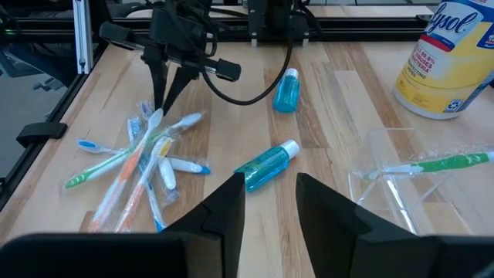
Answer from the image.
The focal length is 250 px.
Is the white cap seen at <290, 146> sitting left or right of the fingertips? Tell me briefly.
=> I'd say right.
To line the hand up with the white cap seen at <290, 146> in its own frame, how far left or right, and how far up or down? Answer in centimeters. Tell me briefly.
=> Go 4.6cm to the right and 6.8cm down.
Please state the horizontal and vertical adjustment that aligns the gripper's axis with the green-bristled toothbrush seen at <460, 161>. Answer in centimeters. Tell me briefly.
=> Move 17.8cm to the right and 4.0cm down.
